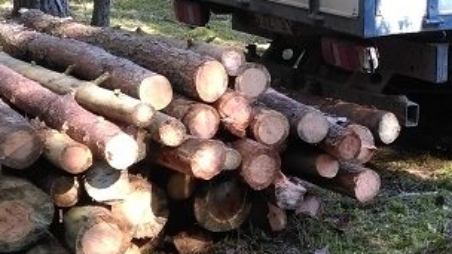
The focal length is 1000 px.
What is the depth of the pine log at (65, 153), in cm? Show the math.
Edge pixels: (38, 131), (93, 163)
Real size ≈ 31.1 cm
Size in the image = √((93 − 38)² + (163 − 131)²) = 64 px
Distance from the camera = focal length × real size / size in the image = 1000 × 31.1 / 64 = 485.9 cm
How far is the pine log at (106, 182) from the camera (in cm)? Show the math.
Edge pixels: (82, 182), (129, 182)
Real size ≈ 24.1 cm
Size in the image = 129 − 82 = 47 px
Distance from the camera = focal length × real size / size in the image = 1000 × 24.1 / 47 = 512.8 cm
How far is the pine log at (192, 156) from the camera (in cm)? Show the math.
Edge pixels: (151, 154), (224, 161)
Real size ≈ 36.5 cm
Size in the image = √((224 − 151)² + (161 − 154)²) = 73 px
Distance from the camera = focal length × real size / size in the image = 1000 × 36.5 / 73 = 500.0 cm
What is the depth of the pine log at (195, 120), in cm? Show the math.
Edge pixels: (163, 111), (219, 129)
Real size ≈ 30.8 cm
Size in the image = √((219 − 163)² + (129 − 111)²) = 59 px
Distance from the camera = focal length × real size / size in the image = 1000 × 30.8 / 59 = 522.0 cm
